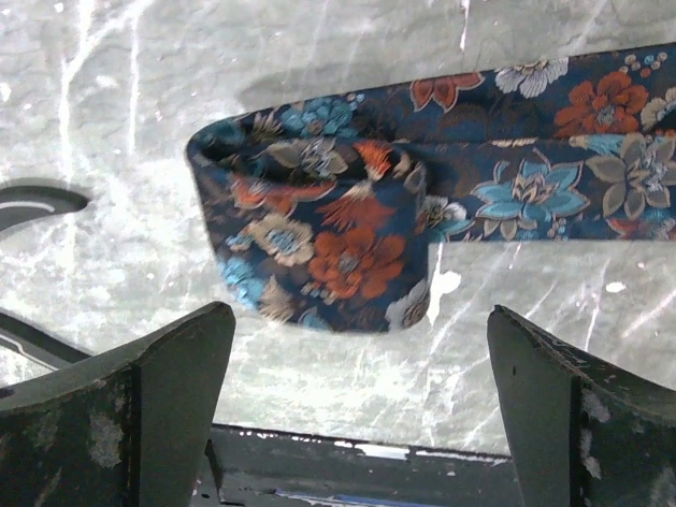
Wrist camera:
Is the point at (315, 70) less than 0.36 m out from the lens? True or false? true
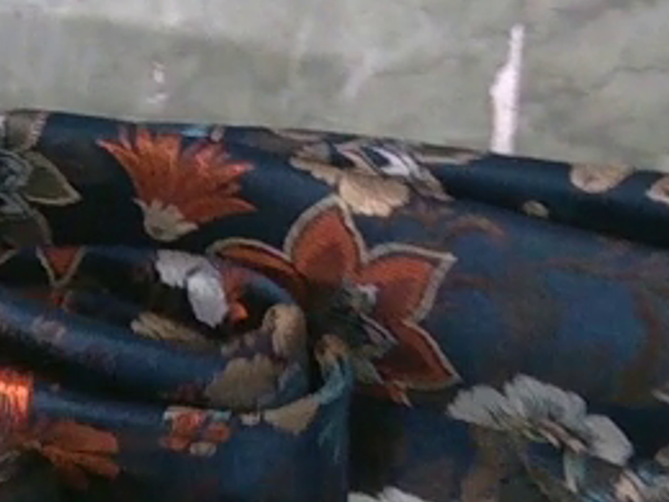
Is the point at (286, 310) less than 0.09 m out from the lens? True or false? false
